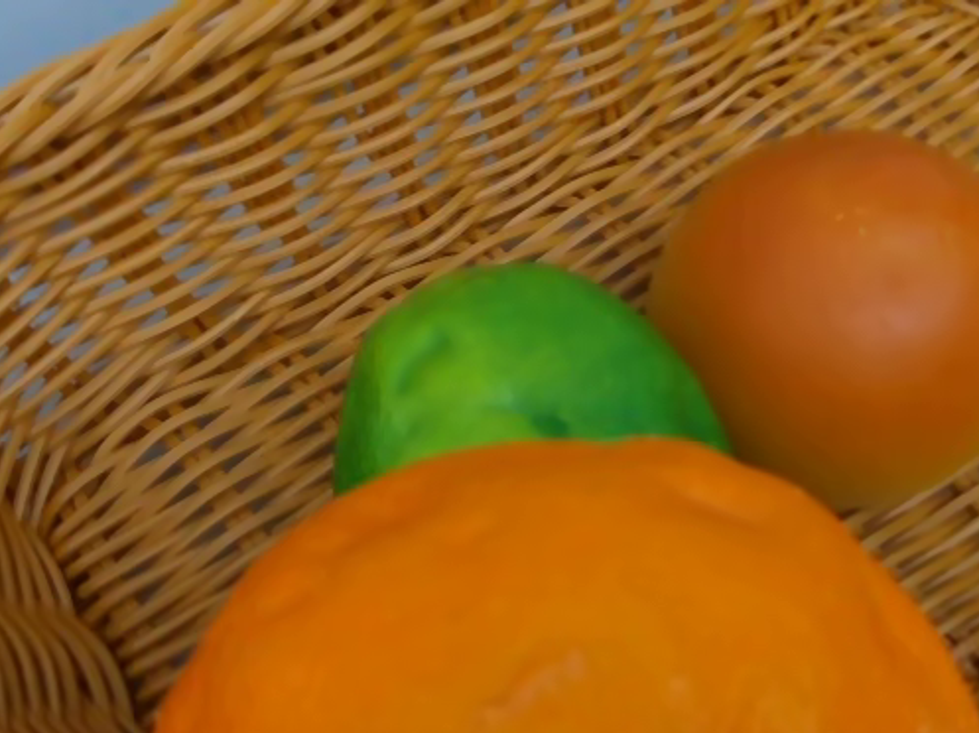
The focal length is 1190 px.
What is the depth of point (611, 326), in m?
0.166
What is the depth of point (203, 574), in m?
0.208
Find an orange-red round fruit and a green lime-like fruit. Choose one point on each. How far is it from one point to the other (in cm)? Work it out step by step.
Orange-red round fruit: at (848, 280), depth ~ 17.4 cm
Green lime-like fruit: at (515, 349), depth ~ 15.9 cm
Offset in the image plane ~ 5.0 cm
Depth offset = 17.4 - 15.9 = 1.5 cm
Distance = sqrt(offset in the image plane**2 + depth offset**2) = sqrt(5.0**2 + 1.5**2) = 5.2 cm
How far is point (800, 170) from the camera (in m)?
0.183
